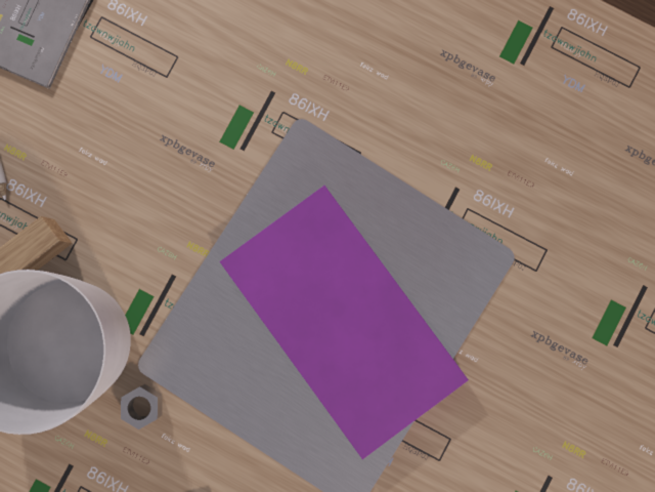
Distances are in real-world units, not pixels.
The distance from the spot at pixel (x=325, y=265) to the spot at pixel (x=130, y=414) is 26 centimetres.
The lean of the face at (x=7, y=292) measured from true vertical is 5 degrees.
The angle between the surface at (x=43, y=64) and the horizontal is 0 degrees.
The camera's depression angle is 87 degrees.
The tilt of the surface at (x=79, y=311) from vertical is 90 degrees.
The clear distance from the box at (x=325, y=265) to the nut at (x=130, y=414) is 14 centimetres.
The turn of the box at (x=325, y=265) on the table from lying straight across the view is 54 degrees.
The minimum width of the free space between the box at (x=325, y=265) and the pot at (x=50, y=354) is 12 centimetres.
